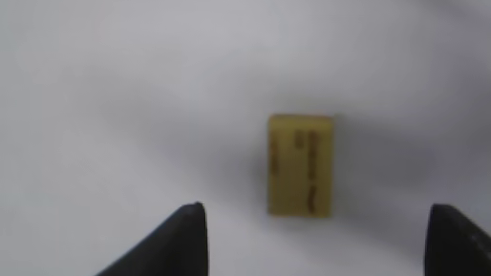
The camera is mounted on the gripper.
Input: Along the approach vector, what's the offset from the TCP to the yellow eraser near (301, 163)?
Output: Roughly 3.2 centimetres.
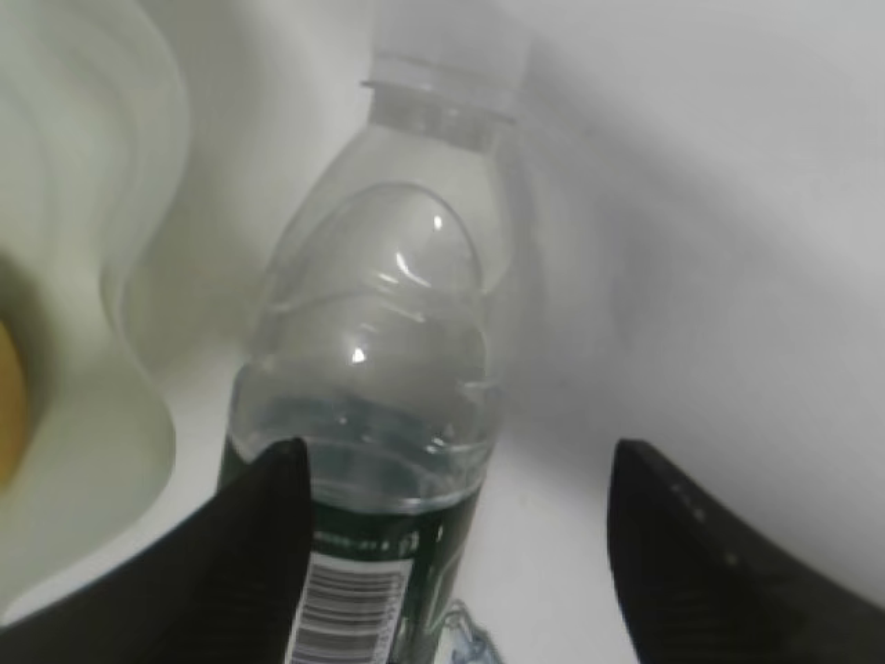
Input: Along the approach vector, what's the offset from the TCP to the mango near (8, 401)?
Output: Roughly 4.8 centimetres.
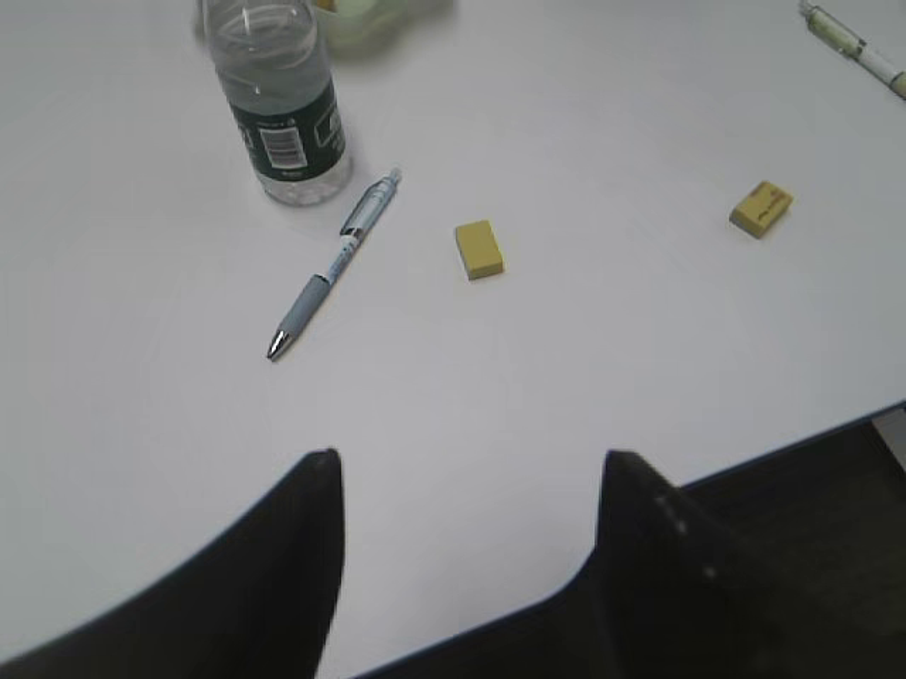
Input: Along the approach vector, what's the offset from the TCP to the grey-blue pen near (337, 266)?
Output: Roughly 28.8 centimetres.
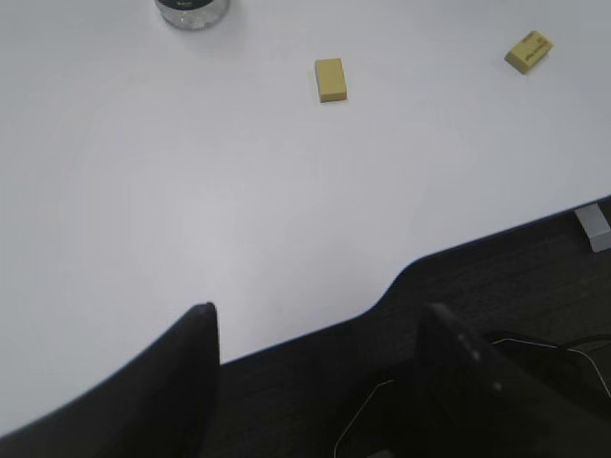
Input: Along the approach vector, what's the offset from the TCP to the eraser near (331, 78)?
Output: Roughly 28.4 centimetres.
